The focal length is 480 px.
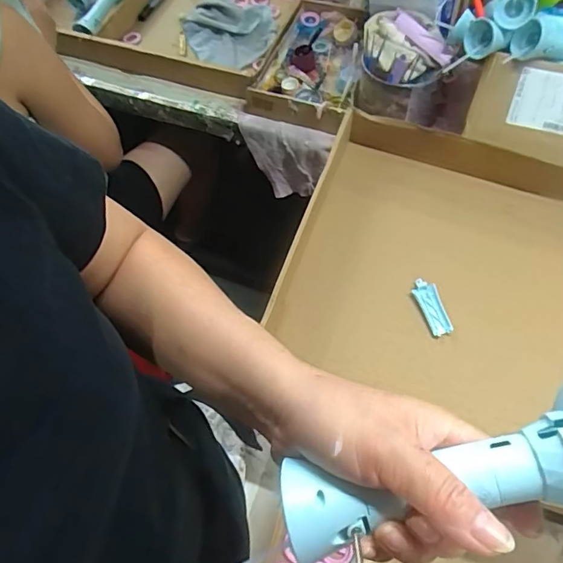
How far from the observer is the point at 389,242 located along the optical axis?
61.1 centimetres

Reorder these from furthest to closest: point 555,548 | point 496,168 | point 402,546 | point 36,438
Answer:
point 496,168 > point 555,548 > point 402,546 > point 36,438

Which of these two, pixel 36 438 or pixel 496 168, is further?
pixel 496 168

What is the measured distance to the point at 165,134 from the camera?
1.034 m

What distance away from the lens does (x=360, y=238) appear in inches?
24.18

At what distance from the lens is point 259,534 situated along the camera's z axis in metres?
0.552

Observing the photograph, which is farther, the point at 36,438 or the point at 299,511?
the point at 299,511

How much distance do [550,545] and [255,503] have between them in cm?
33.4

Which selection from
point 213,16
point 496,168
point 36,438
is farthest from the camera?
point 213,16

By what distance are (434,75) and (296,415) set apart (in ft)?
2.186

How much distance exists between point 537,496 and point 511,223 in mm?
467

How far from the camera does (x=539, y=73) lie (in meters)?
0.651

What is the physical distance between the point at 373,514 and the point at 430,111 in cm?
71.6

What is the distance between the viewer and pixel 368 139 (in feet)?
2.164

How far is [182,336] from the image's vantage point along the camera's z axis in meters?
0.304

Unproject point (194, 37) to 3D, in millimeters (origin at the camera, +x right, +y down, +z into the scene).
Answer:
(-184, -516, 1009)

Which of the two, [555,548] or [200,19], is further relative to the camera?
[200,19]

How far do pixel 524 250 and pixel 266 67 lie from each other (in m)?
0.579

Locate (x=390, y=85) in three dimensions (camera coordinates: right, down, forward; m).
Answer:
(0.169, -0.303, 0.737)

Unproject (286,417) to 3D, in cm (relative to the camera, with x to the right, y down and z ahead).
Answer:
(0.2, 7.0, 24.6)

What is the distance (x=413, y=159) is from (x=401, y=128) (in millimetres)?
51

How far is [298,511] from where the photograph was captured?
8.92 inches

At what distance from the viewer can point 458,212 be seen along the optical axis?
2.057 ft
